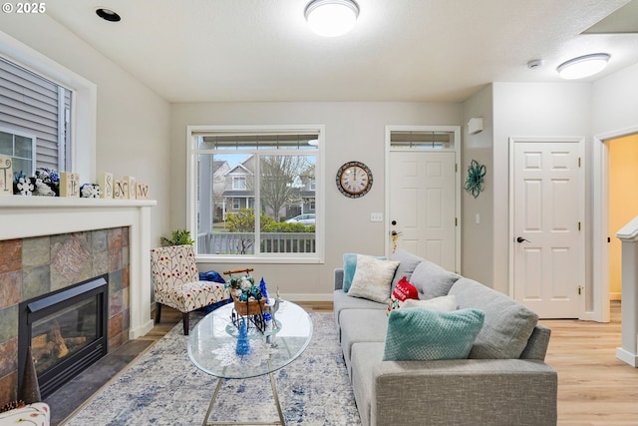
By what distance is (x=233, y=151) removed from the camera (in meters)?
4.24

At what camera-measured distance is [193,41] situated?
2.61 m

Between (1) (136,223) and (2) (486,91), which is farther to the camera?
(2) (486,91)

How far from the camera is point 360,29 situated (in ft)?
7.95

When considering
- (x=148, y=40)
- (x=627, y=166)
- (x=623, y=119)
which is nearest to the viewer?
(x=148, y=40)

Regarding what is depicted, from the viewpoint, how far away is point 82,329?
243 centimetres

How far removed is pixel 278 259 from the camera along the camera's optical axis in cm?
418

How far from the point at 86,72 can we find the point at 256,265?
2709 mm

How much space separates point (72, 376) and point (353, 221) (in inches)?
123

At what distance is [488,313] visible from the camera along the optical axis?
1.53 meters

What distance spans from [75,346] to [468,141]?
454 centimetres

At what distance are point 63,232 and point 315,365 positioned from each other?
206 cm

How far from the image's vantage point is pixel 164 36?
2.54 metres

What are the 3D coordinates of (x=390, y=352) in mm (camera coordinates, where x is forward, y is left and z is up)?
(1387, -318, -623)

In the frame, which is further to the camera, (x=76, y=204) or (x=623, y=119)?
(x=623, y=119)

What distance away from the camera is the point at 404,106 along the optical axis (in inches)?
163

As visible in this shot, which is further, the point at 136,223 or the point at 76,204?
the point at 136,223

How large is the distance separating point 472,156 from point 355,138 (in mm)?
1489

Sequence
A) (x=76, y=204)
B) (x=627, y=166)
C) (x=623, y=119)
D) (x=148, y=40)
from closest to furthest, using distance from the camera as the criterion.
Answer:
1. (x=76, y=204)
2. (x=148, y=40)
3. (x=623, y=119)
4. (x=627, y=166)

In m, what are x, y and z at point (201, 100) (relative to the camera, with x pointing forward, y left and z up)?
(4.07, 1.53, 1.48)

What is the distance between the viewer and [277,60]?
9.64ft

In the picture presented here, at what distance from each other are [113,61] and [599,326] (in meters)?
5.62

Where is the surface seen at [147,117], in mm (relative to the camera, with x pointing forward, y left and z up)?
(3617, 2001, 1114)
